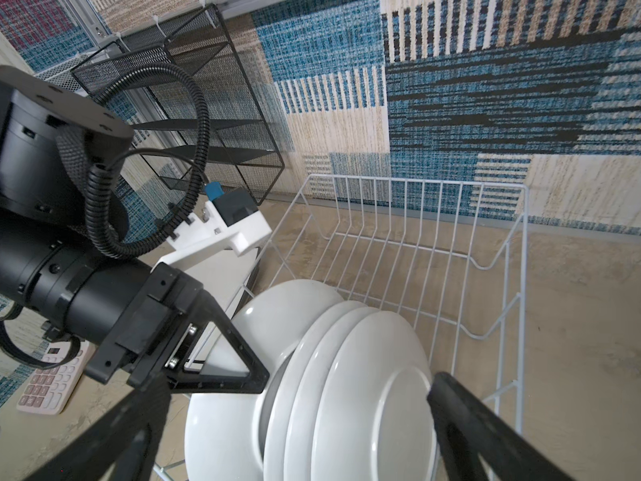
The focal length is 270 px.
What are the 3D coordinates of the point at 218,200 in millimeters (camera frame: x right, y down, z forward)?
(-80, -29, 205)

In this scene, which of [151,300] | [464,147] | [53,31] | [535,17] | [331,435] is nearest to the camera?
[151,300]

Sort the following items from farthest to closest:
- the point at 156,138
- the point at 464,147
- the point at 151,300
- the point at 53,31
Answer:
the point at 156,138
the point at 53,31
the point at 464,147
the point at 151,300

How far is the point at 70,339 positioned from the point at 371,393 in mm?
210

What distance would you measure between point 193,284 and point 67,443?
0.509m

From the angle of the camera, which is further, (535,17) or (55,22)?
(55,22)

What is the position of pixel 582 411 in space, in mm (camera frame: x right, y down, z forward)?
(278, 170, 314)

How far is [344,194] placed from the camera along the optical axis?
0.637 metres

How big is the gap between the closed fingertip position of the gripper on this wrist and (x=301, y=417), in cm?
12.6

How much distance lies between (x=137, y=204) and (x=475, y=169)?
82.5 cm

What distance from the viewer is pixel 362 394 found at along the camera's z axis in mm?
213

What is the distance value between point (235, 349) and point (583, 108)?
0.488 m

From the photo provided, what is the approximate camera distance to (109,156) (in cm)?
14.3

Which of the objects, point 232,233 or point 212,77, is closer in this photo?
point 232,233

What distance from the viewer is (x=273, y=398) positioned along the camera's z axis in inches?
8.79

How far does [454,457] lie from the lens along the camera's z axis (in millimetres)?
85

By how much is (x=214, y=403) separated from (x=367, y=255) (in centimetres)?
35.6

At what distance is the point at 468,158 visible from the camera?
46.8 centimetres

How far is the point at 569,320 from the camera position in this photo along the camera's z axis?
0.371 m

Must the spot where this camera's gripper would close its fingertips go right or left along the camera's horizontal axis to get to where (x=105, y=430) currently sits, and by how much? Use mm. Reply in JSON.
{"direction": "left", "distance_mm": 46}

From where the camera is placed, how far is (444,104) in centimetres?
42.7

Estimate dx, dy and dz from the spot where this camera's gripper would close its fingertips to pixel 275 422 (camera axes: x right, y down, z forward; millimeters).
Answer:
(-26, 80, 110)

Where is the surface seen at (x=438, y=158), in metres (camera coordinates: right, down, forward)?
(0.205, -0.134, 0.491)

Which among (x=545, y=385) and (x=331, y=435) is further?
(x=545, y=385)

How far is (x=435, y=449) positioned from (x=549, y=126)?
1.346 ft

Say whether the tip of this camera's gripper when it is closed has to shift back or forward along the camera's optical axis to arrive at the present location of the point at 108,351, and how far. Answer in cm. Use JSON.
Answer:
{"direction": "forward", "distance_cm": 3.8}

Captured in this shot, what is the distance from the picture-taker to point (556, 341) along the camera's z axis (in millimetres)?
360
